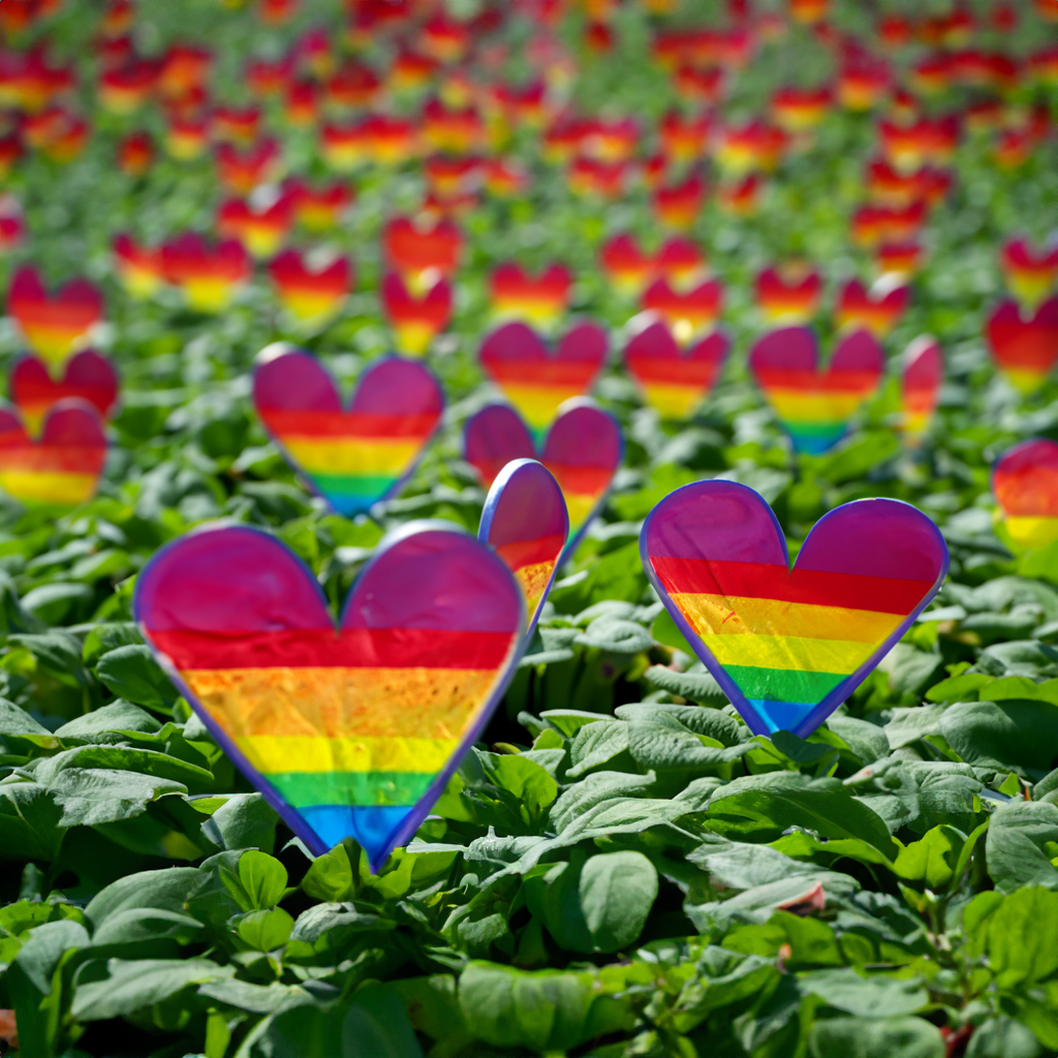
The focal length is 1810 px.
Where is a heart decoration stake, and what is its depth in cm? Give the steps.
Location: (340, 680)
Endpoints: (136, 617), (492, 709)
Size in pixels = sqrt((492 - 136)^2 + (709 - 617)^2) = 368 px
Physical size ≈ 14.4 cm
Depth = focal length * physical size / size in pixels = 1810 * 14.4 / 368 = 70.8 cm
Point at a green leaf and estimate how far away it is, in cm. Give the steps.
Location: (141, 984)
Endpoints: (73, 1005), (234, 967)
Size in pixels = sqrt((234 - 73)^2 + (1005 - 967)^2) = 165 px
Physical size ≈ 6.3 cm
Depth = focal length * physical size / size in pixels = 1810 * 6.3 / 165 = 69.1 cm
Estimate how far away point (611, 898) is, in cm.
72.5
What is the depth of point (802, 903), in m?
0.73
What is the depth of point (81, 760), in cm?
81.9
